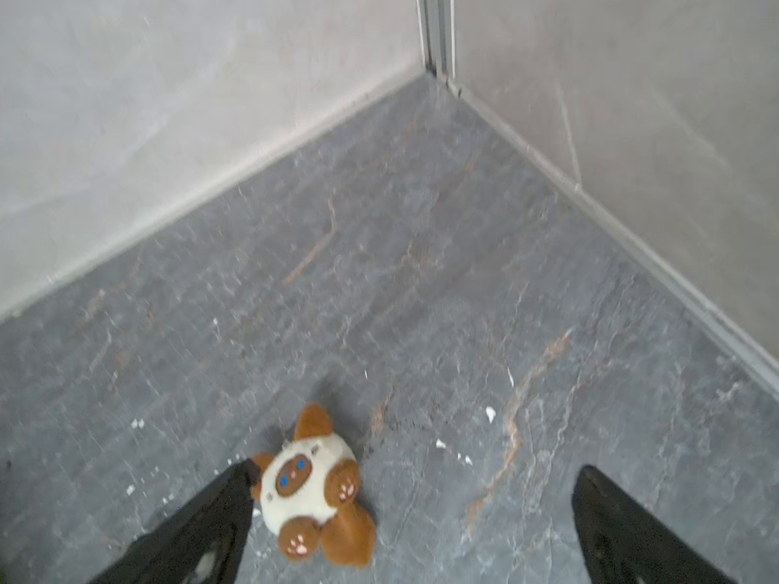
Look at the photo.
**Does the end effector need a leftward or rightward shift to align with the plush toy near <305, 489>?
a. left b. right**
a

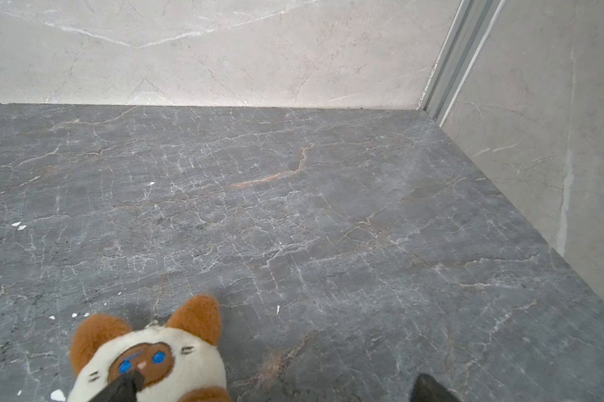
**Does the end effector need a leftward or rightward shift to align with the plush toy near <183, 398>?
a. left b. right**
a

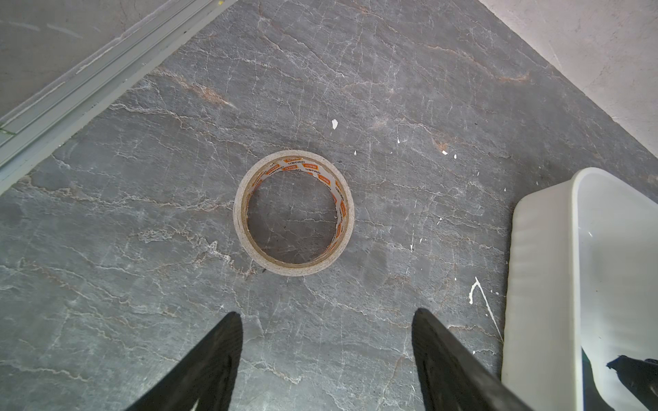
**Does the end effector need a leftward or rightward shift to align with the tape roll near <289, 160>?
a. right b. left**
b

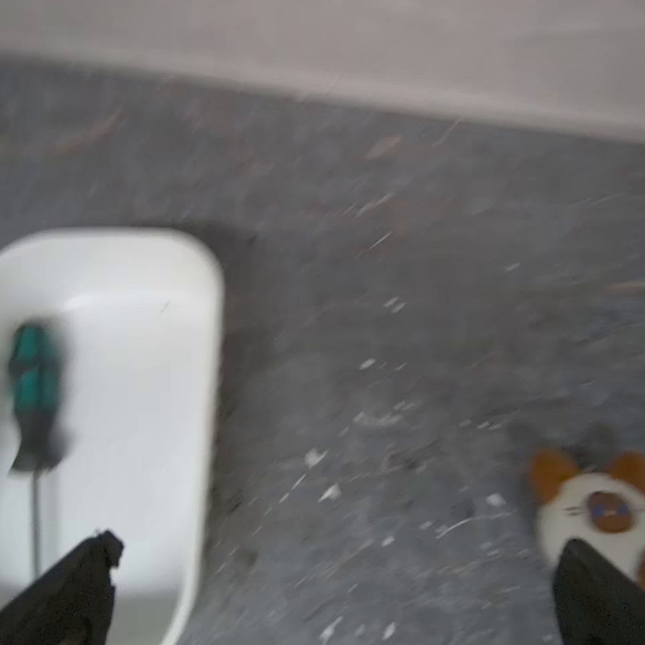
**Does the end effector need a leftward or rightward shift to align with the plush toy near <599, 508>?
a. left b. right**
b

